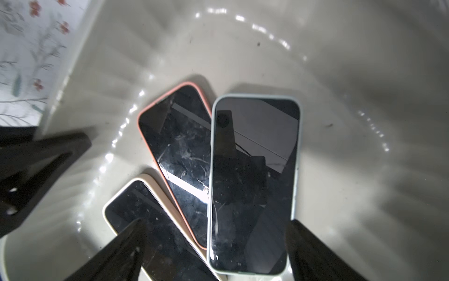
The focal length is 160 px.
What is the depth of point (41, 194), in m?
0.13
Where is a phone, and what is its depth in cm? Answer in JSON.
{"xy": [256, 122], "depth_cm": 12.8}
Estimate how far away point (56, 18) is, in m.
0.18
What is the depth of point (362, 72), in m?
0.12
